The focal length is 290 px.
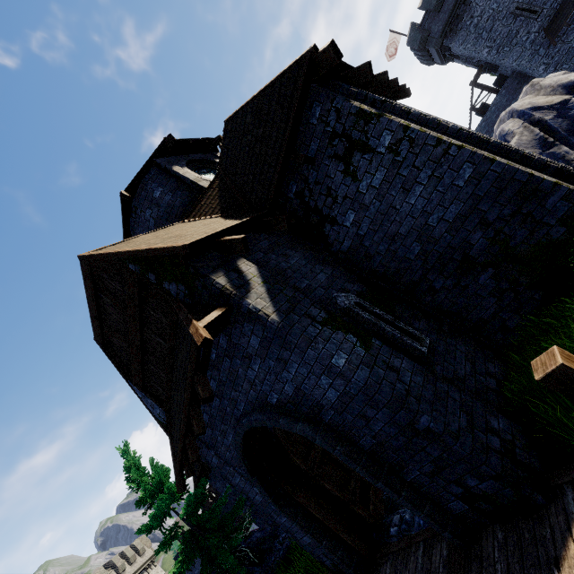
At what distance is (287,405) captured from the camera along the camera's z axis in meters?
5.20

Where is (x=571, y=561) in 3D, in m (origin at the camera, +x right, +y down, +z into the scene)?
(2.84, 2.74, 2.86)

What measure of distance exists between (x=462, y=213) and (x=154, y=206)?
9300mm

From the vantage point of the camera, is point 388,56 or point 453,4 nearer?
point 453,4

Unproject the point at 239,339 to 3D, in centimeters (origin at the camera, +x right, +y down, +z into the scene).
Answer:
(-83, 91, 498)

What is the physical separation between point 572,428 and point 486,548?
6.48 ft

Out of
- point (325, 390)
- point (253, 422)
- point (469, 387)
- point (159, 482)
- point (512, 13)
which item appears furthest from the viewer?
point (512, 13)

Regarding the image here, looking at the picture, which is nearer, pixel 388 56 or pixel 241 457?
pixel 241 457

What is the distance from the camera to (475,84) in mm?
30703

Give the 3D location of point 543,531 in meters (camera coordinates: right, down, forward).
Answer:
(2.94, 2.79, 3.28)

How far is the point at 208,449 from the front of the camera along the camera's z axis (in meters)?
7.75

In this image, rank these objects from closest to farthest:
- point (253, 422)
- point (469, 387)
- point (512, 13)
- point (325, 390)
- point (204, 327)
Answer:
point (204, 327) < point (325, 390) < point (469, 387) < point (253, 422) < point (512, 13)

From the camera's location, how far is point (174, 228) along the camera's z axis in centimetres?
789

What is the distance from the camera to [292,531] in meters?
7.31

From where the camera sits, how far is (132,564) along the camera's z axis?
3444 centimetres

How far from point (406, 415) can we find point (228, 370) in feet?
10.9

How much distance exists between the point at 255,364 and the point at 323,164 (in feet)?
14.0

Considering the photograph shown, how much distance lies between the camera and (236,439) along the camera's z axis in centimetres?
619

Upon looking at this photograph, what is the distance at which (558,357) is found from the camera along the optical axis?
10.2 ft

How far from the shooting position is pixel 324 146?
5.86 m

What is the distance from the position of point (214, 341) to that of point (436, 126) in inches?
226

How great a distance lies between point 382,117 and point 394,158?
0.74 m

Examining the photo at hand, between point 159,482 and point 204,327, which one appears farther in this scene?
point 159,482
